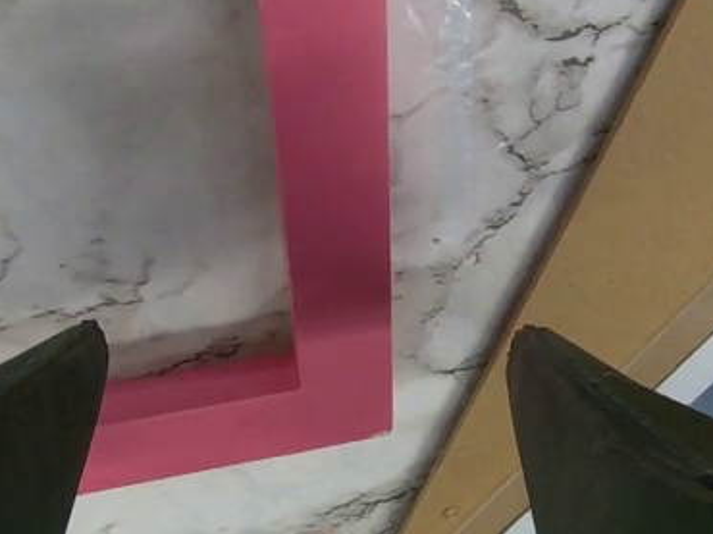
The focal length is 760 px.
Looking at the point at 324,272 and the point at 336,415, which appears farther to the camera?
the point at 336,415

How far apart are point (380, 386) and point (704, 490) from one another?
102 mm

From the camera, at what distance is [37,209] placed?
0.486 feet

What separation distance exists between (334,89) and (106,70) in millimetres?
43

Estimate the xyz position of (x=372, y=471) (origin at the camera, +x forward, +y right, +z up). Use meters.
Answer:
(0.217, 0.005, -0.058)

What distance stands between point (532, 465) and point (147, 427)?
0.082 meters

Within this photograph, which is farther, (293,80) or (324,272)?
(324,272)

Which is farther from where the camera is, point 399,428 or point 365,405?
point 399,428

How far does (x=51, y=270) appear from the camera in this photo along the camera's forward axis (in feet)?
0.514

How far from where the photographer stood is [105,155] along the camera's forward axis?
0.145 metres

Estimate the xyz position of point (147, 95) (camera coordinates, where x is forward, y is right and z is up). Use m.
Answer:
(0.140, -0.039, 0.032)

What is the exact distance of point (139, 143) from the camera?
14.5cm

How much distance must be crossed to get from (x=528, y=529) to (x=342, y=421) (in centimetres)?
9.6

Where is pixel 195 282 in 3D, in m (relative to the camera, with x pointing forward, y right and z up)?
(0.167, -0.036, -0.003)

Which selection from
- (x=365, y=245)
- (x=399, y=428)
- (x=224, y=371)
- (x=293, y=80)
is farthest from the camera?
(x=399, y=428)

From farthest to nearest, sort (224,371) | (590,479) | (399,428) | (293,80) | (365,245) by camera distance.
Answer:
(399,428) > (224,371) > (365,245) > (293,80) > (590,479)

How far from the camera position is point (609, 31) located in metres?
0.154

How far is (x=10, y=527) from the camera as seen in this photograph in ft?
0.344

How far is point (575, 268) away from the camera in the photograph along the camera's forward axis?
0.599 feet

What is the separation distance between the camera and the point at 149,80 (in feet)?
0.454

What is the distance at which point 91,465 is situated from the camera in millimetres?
168

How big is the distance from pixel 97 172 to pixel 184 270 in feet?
0.096

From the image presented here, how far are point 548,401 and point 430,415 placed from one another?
0.086 m
